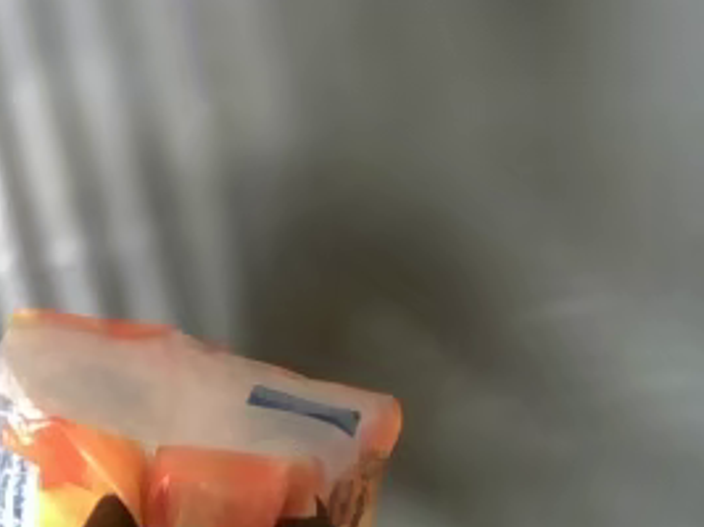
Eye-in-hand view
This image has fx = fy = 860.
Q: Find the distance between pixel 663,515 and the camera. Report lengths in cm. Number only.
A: 15.6
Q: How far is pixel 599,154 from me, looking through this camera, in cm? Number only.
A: 14.3
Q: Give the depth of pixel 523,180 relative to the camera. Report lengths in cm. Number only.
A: 14.4
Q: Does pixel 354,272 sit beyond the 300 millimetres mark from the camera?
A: no
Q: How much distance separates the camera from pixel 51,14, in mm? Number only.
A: 139
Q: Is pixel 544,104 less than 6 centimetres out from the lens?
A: no
